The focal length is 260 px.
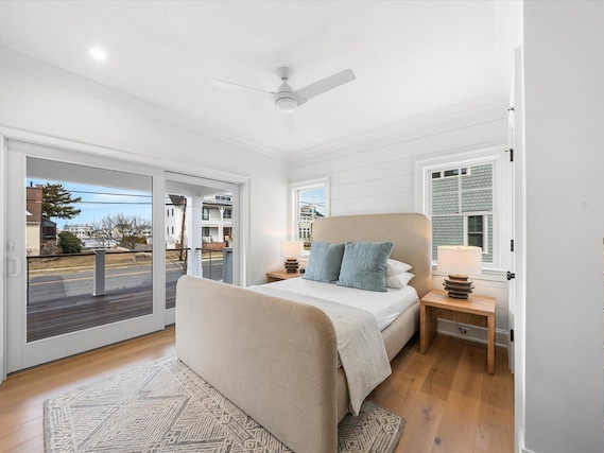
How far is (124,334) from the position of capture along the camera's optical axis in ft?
9.32

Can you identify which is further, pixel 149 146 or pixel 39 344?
pixel 149 146

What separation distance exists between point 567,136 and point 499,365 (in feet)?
7.07

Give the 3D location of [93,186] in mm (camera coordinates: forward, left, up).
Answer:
(2730, 2177, 425)

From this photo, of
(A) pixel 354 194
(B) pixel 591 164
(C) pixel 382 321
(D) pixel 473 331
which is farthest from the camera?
(A) pixel 354 194

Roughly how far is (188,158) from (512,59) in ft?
11.2

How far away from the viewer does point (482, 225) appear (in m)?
2.94

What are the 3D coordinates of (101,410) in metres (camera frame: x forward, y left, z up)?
(1.76, 1.35, -1.24)

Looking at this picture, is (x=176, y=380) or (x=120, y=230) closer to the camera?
(x=176, y=380)

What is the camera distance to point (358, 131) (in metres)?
3.60

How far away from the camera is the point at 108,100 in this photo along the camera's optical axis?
265 cm

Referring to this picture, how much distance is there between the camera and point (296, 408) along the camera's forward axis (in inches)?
53.2

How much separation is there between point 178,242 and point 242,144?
1.70m

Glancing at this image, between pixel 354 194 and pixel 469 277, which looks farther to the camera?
pixel 354 194

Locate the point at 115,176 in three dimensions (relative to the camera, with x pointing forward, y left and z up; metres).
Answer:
(2.84, 2.04, 0.55)

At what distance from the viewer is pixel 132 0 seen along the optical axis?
5.33 feet

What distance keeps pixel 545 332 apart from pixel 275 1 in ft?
7.69

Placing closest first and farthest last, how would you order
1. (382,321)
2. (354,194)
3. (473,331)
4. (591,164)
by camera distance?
(591,164) → (382,321) → (473,331) → (354,194)

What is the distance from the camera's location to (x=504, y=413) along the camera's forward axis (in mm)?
1700

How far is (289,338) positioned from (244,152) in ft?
10.6

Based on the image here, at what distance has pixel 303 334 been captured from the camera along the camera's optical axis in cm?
131

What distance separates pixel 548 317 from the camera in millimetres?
1155

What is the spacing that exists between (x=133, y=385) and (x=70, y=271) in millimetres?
1396
